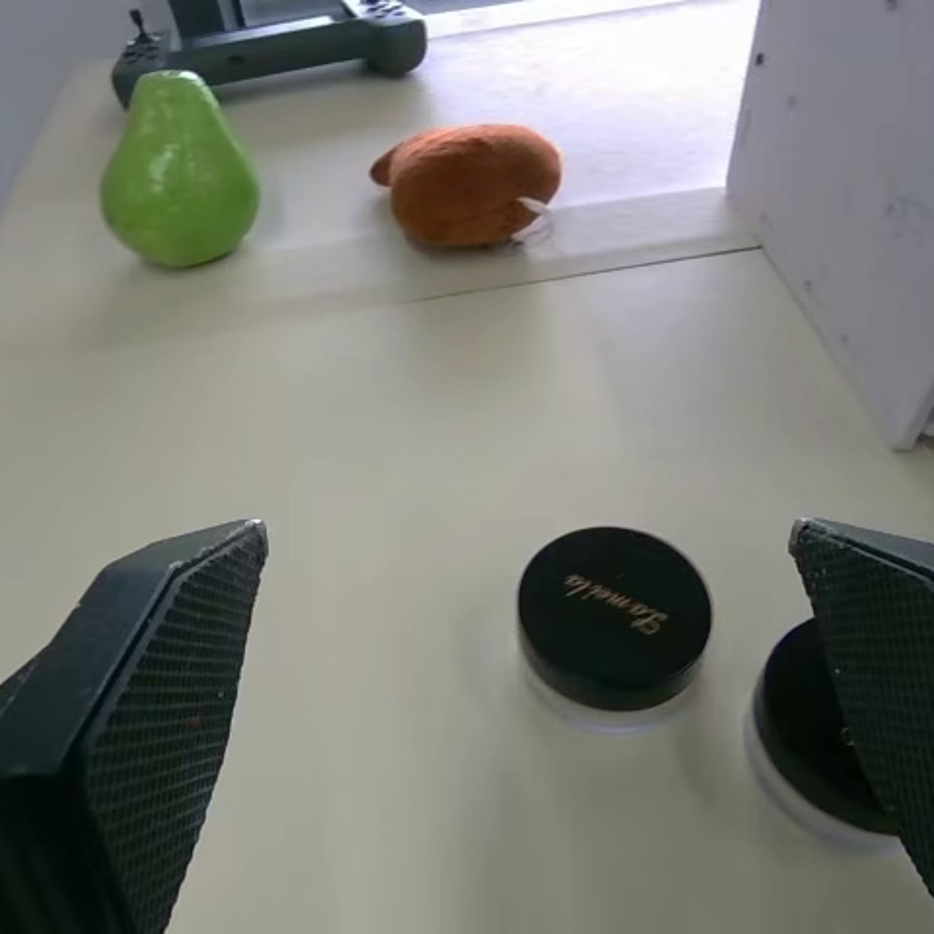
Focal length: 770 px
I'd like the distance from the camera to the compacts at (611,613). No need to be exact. Around 20 centimetres.
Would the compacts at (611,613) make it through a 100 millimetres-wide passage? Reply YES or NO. YES.
